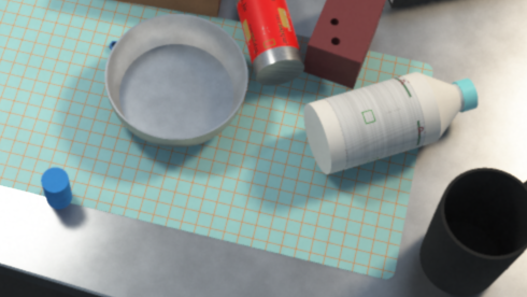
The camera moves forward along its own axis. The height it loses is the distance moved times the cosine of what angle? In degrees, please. 26°
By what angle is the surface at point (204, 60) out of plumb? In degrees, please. 90°
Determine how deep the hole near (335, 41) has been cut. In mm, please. 9 mm
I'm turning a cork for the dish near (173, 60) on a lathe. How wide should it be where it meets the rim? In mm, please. 131 mm
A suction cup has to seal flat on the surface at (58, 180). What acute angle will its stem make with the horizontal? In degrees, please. 90°
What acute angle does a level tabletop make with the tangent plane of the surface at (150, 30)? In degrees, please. 79°
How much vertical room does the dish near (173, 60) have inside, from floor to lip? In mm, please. 36 mm
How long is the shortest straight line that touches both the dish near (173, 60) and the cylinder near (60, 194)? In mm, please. 73 mm
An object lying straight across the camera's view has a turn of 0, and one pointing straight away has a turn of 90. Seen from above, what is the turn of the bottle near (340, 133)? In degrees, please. 20°
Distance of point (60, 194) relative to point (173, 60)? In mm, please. 186 mm
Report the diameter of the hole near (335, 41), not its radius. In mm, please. 9 mm
